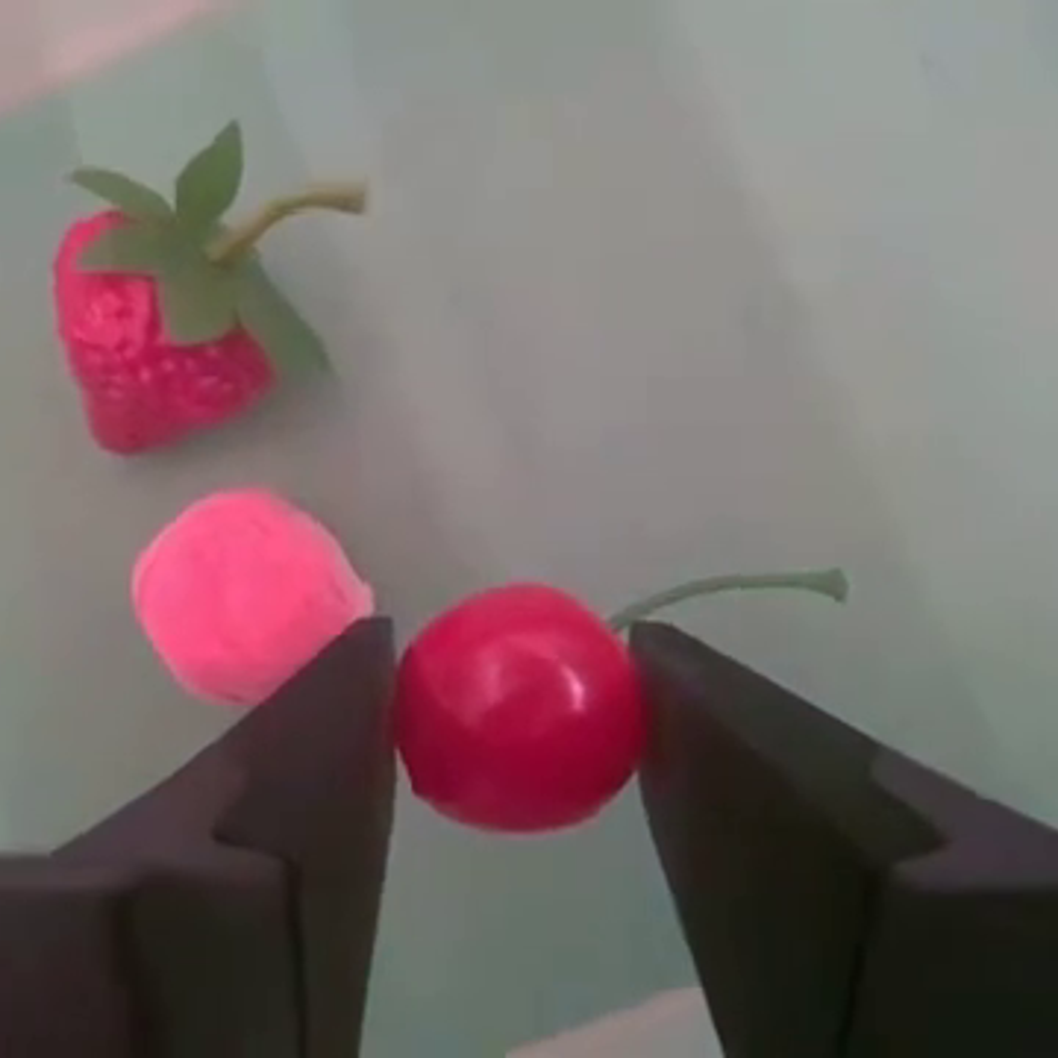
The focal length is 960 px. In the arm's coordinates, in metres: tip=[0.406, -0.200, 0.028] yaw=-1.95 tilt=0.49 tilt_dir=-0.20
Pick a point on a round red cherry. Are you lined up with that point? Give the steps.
Round red cherry: at (521, 706)
Where the gripper would land: (502, 689)
Error right in the image ≈ 0.002 m
Error up in the image ≈ -0.001 m
Image right, in the arm's axes = (cos(yaw), sin(yaw)) = (cos(-1.95), sin(-1.95)) = (-0.370, -0.929)
Image up, in the arm's axes = (-sin(yaw), cos(yaw)) = (0.929, -0.370)
Move = error right · image right + error up · image up = 0.002 · (-0.370, -0.929) + (-0.001) · (0.929, -0.370) = (-0.002, -0.001) m
Goal = tip + move = (0.406, -0.200) + (-0.002, -0.001) = (0.404, -0.201) m
Distance to move = √((-0.002)² + (-0.001)²) = 0.002 m
Lined up (within 0.02 m)? 0.002 < 0.02, so yes
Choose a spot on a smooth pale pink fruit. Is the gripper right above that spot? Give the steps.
Smooth pale pink fruit: at (242, 592)
Where the gripper would land: (502, 689)
Error right in the image ≈ -0.034 m
Error up in the image ≈ 0.011 m
Image right, in the arm's axes = (cos(yaw), sin(yaw)) = (cos(-1.95), sin(-1.95)) = (-0.370, -0.929)
Image up, in the arm's axes = (-sin(yaw), cos(yaw)) = (0.929, -0.370)
Move = error right · image right + error up · image up = -0.034 · (-0.370, -0.929) + 0.011 · (0.929, -0.370) = (0.023, 0.028) m
Goal = tip + move = (0.406, -0.200) + (0.023, 0.028) = (0.429, -0.172) m
Distance to move = √(0.023² + 0.028²) = 0.036 m
Lined up (within 0.02 m)? 0.036 ≥ 0.02, so no
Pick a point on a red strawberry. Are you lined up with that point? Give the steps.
Red strawberry: at (151, 339)
Where the gripper would land: (502, 689)
Error right in the image ≈ -0.046 m
Error up in the image ≈ 0.044 m
Image right, in the arm's axes = (cos(yaw), sin(yaw)) = (cos(-1.95), sin(-1.95)) = (-0.370, -0.929)
Image up, in the arm's axes = (-sin(yaw), cos(yaw)) = (0.929, -0.370)
Move = error right · image right + error up · image up = -0.046 · (-0.370, -0.929) + 0.044 · (0.929, -0.370) = (0.058, 0.026) m
Goal = tip + move = (0.406, -0.200) + (0.058, 0.026) = (0.464, -0.174) m
Distance to move = √(0.058² + 0.026²) = 0.064 m
Lined up (within 0.02 m)? 0.064 ≥ 0.02, so no
